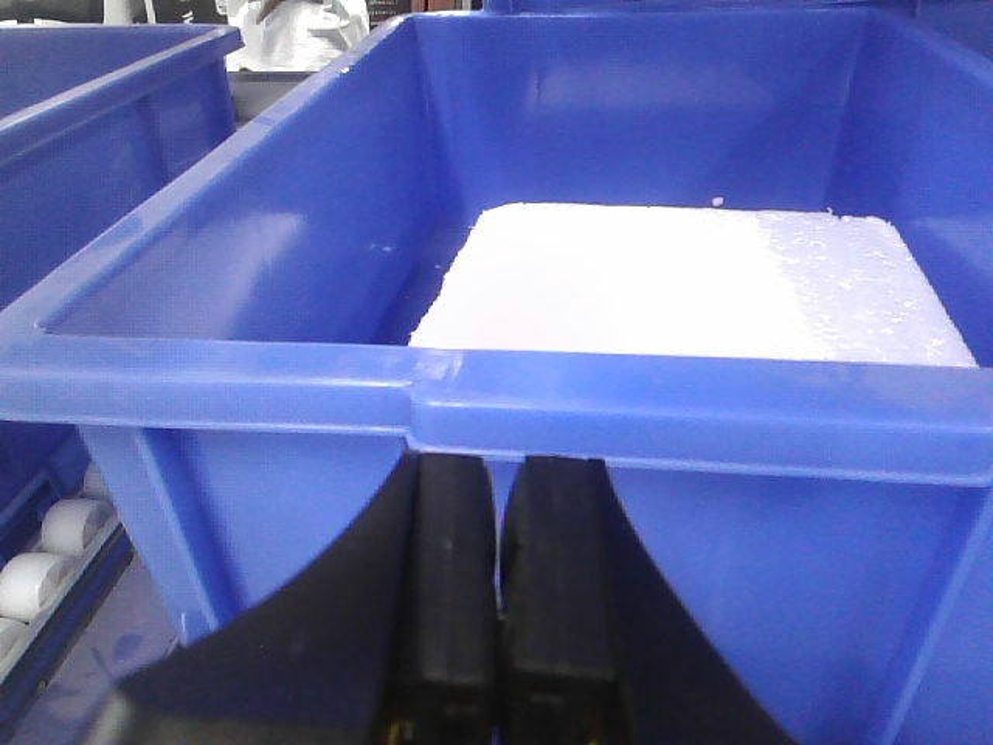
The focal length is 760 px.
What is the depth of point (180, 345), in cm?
18.0
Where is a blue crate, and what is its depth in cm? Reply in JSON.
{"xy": [464, 388], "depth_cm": 15.4}
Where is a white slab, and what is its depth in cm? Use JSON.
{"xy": [700, 280], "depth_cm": 41.8}
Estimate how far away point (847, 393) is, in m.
0.160
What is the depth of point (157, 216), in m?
0.238
